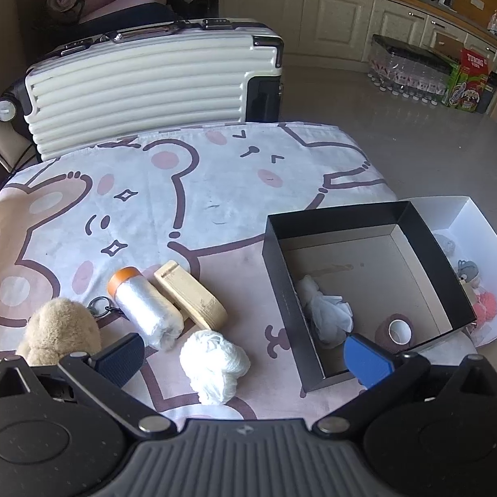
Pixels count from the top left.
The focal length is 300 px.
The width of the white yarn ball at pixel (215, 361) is 0.06 metres.
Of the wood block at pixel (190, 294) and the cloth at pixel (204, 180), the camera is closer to the wood block.
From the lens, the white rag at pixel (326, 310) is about 0.28 metres away.
